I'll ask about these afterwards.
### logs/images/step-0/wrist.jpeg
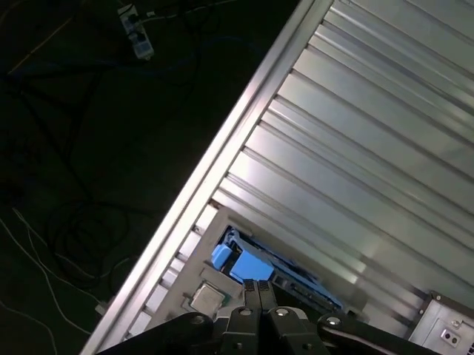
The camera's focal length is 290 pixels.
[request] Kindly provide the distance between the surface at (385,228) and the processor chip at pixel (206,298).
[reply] 241 mm
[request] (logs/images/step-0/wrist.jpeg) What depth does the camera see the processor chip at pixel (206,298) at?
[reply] 348 mm
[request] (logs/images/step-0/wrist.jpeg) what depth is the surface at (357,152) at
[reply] 376 mm
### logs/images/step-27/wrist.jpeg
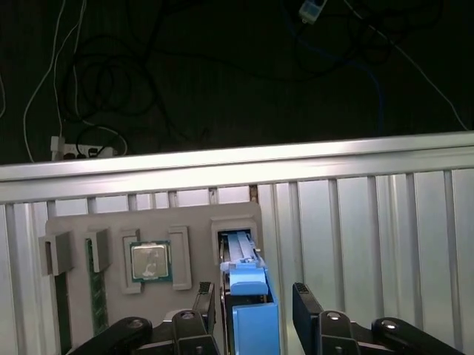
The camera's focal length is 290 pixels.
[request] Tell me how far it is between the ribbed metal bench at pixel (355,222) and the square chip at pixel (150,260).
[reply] 203 mm
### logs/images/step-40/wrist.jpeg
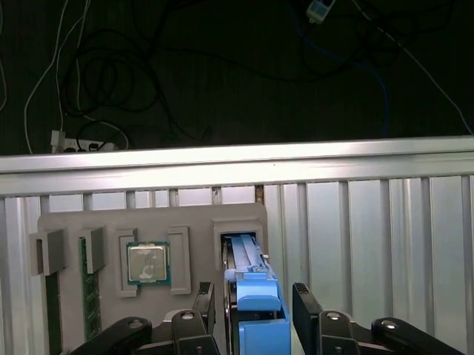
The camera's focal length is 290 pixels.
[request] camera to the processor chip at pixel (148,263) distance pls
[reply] 251 mm
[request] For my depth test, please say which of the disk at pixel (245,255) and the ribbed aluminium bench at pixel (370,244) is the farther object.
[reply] The ribbed aluminium bench
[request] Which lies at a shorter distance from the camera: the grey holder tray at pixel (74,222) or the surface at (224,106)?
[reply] The grey holder tray at pixel (74,222)
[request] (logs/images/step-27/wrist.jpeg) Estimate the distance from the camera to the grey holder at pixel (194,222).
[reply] 281 mm
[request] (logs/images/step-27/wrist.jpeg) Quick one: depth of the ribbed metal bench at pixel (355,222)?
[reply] 293 mm
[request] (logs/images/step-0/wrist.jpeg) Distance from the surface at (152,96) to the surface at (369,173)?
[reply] 1045 mm
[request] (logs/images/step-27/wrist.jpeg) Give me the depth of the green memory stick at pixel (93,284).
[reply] 258 mm
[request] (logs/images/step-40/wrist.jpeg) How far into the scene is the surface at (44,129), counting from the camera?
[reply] 1099 mm
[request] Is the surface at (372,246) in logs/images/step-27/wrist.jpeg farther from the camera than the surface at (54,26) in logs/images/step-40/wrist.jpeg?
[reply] No
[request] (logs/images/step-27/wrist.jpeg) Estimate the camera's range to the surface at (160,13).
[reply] 1103 mm
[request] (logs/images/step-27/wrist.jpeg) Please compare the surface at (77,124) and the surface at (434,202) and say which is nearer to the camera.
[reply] The surface at (434,202)
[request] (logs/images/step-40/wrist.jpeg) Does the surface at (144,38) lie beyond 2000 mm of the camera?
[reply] No
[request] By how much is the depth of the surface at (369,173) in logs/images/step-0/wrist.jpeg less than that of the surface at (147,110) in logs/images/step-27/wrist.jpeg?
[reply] 737 mm
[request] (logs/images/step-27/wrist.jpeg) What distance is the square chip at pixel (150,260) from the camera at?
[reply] 268 mm
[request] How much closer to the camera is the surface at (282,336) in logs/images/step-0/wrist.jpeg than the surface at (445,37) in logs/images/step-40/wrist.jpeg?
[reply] 1021 mm
